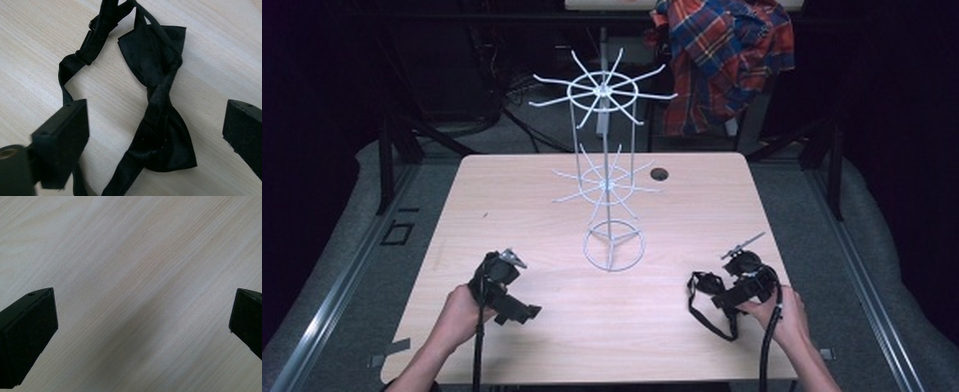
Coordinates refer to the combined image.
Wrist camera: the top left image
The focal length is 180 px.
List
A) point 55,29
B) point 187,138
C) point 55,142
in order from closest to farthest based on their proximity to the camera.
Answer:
point 55,142
point 187,138
point 55,29

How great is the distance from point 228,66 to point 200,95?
3.0cm

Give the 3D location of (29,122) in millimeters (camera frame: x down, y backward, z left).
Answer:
(19, -147, 82)

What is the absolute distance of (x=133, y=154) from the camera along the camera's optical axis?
0.409ft

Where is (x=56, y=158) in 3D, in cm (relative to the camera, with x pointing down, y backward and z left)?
(2.1, -6.4, 2.6)

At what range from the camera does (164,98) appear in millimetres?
113

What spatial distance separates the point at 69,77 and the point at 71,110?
69 mm

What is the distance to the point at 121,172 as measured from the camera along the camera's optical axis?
130 millimetres

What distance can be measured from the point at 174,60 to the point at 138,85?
32mm

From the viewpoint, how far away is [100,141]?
139 millimetres

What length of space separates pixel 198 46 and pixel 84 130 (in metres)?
0.100

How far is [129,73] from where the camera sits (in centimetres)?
13.8

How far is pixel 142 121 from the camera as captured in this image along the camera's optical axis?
0.406 ft

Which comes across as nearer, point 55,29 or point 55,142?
point 55,142

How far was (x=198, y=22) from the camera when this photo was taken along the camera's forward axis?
130 mm

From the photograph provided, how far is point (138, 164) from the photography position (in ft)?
0.415

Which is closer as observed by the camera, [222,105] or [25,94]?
[222,105]
